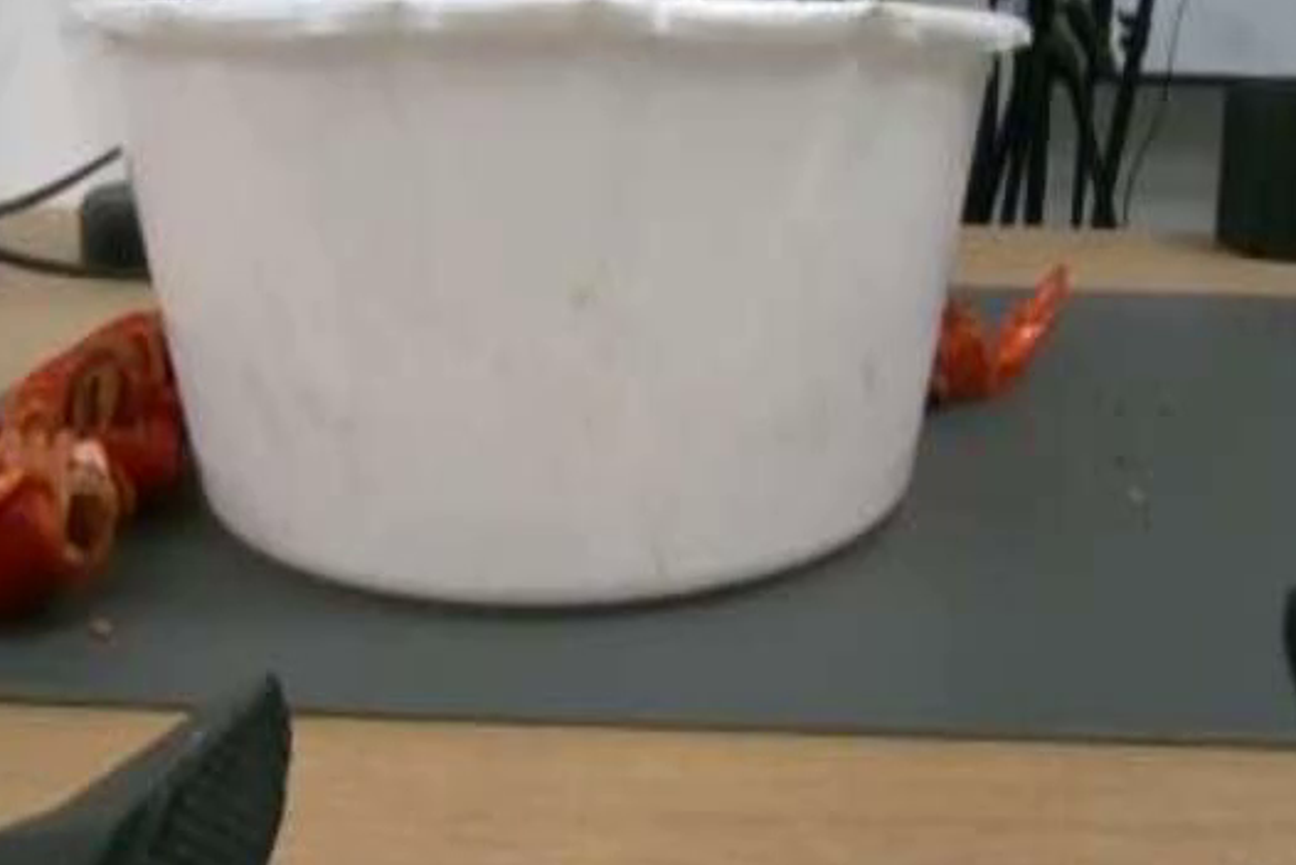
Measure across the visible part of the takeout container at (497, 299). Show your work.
Actual size ≈ 17.2 cm
Edges: (157, 295), (938, 305)
Size in the image = sqrt((938 - 157)^2 + (305 - 295)^2) = 781 px
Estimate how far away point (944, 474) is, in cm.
33.5
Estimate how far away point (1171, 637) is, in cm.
24.5
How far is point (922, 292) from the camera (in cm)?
27.1
